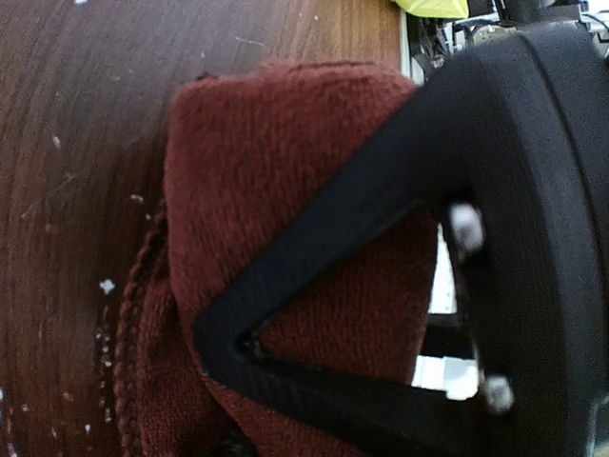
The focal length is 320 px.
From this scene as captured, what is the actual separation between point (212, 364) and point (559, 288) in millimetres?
65

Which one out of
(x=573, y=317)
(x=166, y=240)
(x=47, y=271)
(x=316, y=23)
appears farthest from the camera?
(x=316, y=23)

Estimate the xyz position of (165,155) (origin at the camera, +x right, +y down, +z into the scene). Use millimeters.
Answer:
(-39, -22, 76)

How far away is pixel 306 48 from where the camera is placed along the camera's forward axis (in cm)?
12.0

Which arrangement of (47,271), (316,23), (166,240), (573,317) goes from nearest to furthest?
(573,317), (47,271), (166,240), (316,23)

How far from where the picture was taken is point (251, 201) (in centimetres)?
5.5

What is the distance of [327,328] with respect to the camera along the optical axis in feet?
0.188

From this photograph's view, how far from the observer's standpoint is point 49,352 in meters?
0.052

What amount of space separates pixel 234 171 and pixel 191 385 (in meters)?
0.055

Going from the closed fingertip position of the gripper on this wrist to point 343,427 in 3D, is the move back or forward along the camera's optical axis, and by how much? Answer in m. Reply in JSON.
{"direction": "back", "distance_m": 0.043}

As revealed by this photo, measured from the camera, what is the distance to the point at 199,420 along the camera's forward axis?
2.83 inches

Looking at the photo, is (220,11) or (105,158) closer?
(105,158)

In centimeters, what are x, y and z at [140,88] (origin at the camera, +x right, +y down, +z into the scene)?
(-4.5, -3.9, 6.9)

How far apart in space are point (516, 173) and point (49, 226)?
8.4cm

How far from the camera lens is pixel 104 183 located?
2.51 inches

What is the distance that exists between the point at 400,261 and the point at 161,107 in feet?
0.232

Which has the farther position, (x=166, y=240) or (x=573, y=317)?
(x=166, y=240)

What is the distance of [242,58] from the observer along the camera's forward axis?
9.4 cm

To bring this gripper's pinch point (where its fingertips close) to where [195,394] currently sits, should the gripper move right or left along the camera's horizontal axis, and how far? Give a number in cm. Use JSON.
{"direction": "left", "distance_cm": 3.1}

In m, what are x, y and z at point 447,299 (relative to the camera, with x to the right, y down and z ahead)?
(0.118, 0.053, 0.259)

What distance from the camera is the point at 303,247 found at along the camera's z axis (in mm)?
51

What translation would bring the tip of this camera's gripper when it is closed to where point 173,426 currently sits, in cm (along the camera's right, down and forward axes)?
(-3.7, -0.4, -2.5)

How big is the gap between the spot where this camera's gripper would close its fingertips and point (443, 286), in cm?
18.9

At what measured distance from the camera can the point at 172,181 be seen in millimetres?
60

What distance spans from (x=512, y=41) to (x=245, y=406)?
82mm

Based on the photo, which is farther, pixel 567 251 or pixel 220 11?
pixel 220 11

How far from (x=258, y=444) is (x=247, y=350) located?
2.7 centimetres
